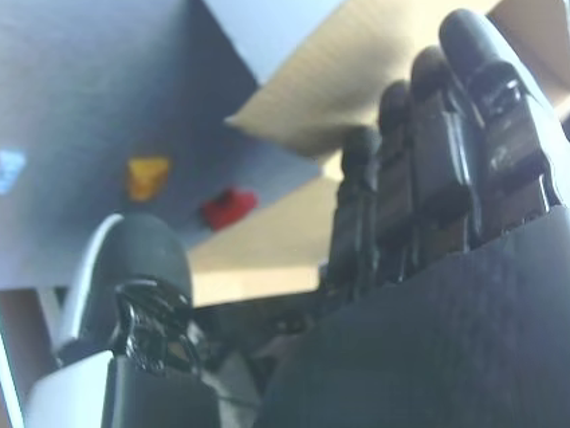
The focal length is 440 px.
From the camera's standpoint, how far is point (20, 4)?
0.880 feet

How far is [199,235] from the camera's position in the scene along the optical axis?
1.833ft

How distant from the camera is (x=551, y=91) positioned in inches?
12.44

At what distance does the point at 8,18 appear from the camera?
0.892 feet
